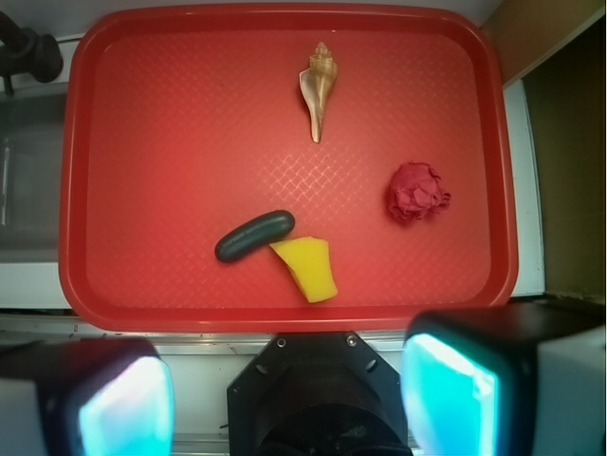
Does the pickle fit in 2in of space side to side? Format: JSON
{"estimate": true}
What's the camera's distance to the pickle? (in inches) No need to be exact. Format: JSON
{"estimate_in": 10}
I want to know how far the sponge is from the camera. (in inches) No need to be exact. Format: JSON
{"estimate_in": 10}
Looking at this picture, how long is the pickle? (in inches) No need to be exact. Format: JSON
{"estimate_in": 3}
